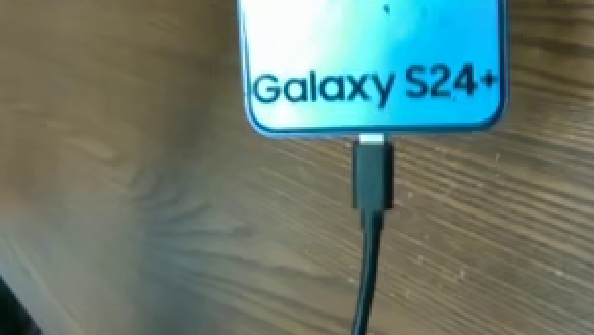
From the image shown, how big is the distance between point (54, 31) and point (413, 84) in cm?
49.9

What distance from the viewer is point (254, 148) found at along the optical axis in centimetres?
36.7

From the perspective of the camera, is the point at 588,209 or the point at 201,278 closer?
the point at 588,209

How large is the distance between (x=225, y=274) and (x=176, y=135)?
9.7cm

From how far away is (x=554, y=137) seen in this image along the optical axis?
223mm

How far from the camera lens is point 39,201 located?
69.3 cm

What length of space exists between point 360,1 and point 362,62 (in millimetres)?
17

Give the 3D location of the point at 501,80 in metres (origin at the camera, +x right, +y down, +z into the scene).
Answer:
(0.054, -0.023, 0.173)

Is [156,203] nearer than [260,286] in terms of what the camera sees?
No

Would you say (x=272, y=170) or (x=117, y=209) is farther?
(x=117, y=209)

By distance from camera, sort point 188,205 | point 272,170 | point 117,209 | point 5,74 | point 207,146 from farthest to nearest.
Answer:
point 5,74 > point 117,209 > point 188,205 > point 207,146 > point 272,170

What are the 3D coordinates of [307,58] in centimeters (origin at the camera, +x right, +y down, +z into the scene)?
(0.3, -3.1, 18.6)

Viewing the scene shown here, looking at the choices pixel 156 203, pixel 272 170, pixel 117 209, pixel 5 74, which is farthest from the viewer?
pixel 5 74

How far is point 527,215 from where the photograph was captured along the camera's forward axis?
0.235 m

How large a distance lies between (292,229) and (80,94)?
0.984 ft

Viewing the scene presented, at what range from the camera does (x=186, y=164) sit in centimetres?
43.1

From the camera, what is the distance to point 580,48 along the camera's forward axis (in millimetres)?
211

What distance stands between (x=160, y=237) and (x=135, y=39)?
0.142m

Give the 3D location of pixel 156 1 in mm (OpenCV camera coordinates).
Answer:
(-93, -110, 435)

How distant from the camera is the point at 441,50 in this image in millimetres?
175

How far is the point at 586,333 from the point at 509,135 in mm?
72

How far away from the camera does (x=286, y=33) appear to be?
0.612 ft

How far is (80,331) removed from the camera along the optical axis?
64.2 cm
